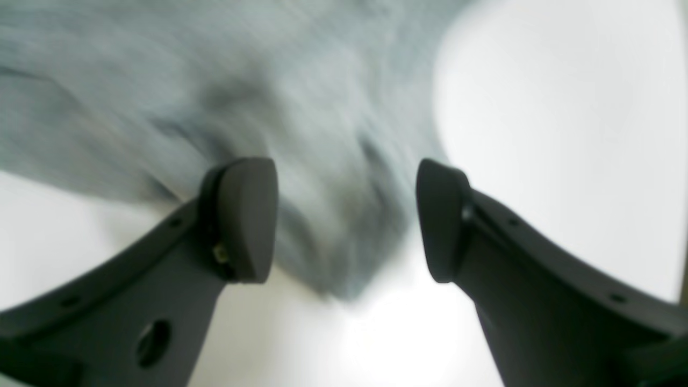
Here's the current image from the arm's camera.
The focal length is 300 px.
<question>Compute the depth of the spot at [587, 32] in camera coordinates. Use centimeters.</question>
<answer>around 24.1 cm</answer>
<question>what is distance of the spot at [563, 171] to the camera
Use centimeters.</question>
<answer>around 23.5 cm</answer>
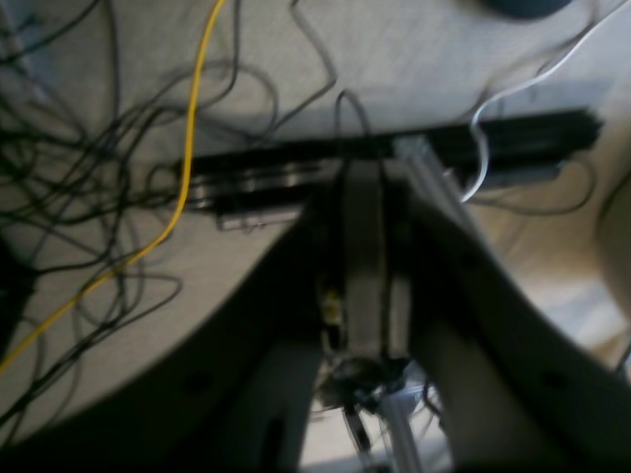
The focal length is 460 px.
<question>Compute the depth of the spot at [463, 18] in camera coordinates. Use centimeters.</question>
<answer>around 64.0 cm</answer>
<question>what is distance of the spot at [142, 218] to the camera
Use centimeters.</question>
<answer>around 81.1 cm</answer>
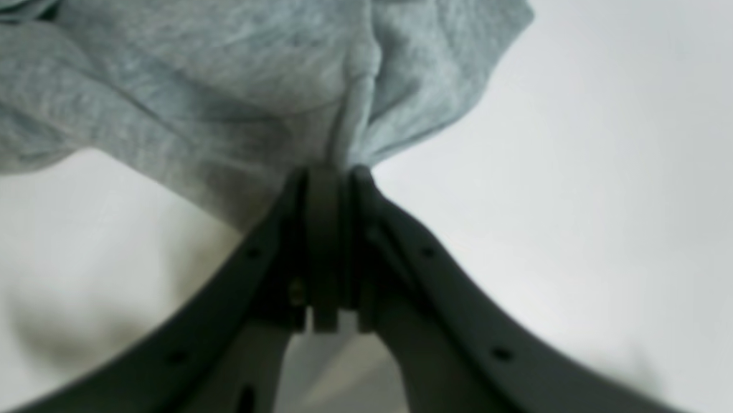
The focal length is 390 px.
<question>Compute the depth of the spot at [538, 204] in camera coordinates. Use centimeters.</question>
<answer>around 16.5 cm</answer>
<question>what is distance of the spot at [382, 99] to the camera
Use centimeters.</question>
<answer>around 13.3 cm</answer>
